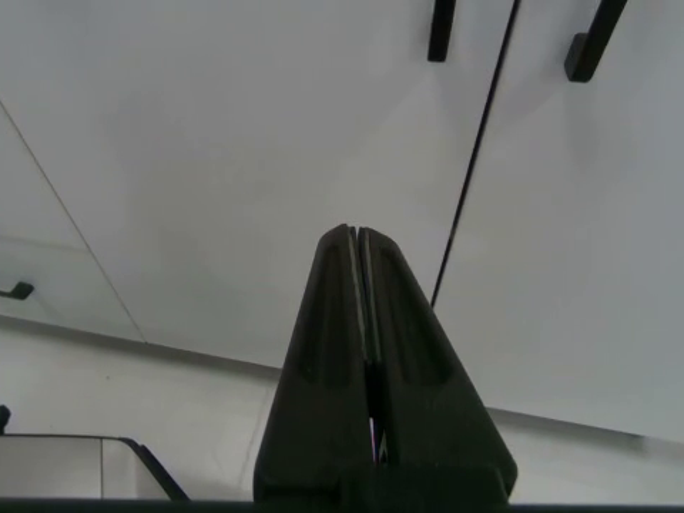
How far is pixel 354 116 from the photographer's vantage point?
1.142ft

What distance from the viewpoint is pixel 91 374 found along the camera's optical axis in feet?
2.512

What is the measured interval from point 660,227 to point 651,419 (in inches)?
14.42

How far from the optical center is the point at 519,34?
0.288 m

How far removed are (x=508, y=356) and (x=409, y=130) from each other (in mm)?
345

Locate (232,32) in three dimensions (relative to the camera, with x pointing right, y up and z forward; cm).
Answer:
(-7.3, 15.1, 31.1)

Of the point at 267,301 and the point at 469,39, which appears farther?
the point at 267,301

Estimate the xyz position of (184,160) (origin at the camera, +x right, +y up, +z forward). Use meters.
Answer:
(-0.137, 0.084, 0.403)

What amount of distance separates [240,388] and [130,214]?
1.289 ft

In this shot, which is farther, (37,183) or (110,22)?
(37,183)

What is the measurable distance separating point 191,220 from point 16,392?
0.543 metres

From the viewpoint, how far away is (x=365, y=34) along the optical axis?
301 millimetres

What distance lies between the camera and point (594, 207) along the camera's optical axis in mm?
379

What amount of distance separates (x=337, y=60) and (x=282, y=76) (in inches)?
1.63

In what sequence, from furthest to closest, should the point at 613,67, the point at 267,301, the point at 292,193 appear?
the point at 267,301 → the point at 292,193 → the point at 613,67

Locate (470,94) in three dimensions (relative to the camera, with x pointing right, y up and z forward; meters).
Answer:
(0.088, 0.110, 0.322)

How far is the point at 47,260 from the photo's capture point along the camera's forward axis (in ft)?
1.849

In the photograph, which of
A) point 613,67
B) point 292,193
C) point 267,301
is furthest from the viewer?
point 267,301

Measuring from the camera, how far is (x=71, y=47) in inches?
13.16

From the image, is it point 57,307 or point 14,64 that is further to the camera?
point 57,307

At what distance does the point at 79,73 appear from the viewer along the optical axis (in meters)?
0.350

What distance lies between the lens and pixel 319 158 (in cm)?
38.3

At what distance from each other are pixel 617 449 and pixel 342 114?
706 mm
